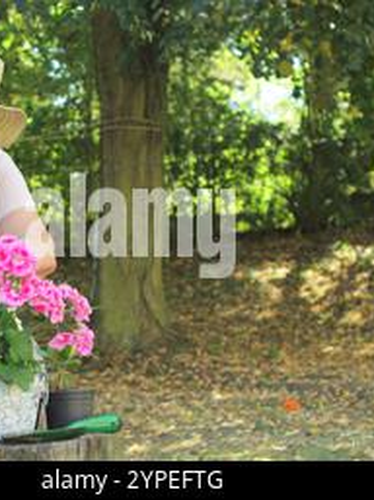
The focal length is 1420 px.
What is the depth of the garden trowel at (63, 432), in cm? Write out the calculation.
Edges: (2, 438), (122, 421)
True size ~ 22.1 cm
Apparent size = sqrt((122 - 2)**2 + (438 - 421)**2) = 121 px
Depth = focal length * true size / apparent size = 1420 * 22.1 / 121 = 259.4 cm
